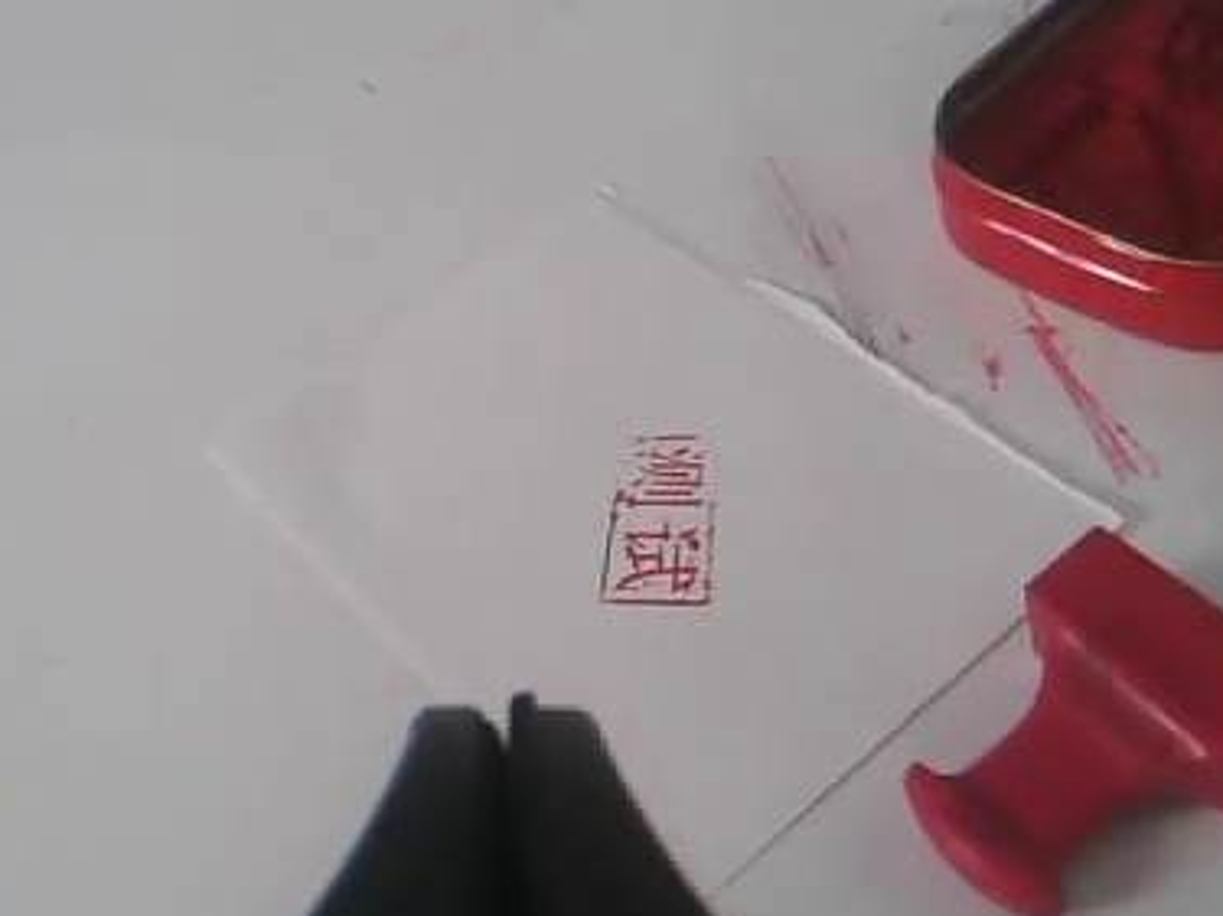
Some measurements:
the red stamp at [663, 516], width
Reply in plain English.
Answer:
roughly 1.8 cm
